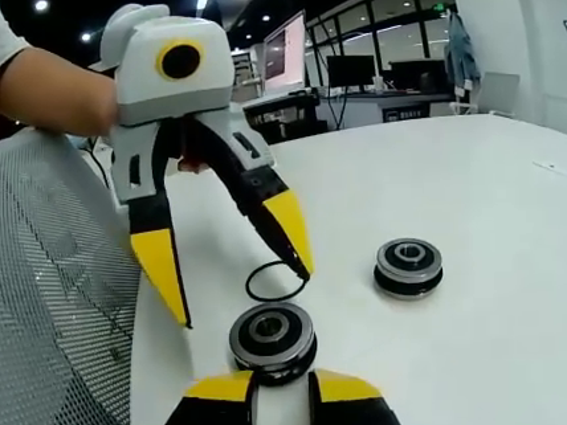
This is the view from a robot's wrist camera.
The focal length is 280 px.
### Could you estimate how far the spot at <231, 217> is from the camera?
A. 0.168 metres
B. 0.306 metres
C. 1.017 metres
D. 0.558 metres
B

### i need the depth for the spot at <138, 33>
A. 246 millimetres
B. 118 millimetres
B

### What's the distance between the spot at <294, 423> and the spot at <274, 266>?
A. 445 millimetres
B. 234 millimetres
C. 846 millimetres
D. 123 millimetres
D

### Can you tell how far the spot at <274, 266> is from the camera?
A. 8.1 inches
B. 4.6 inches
A

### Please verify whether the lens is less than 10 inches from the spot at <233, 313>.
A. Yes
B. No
A

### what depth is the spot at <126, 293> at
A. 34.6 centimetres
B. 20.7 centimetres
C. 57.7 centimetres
B

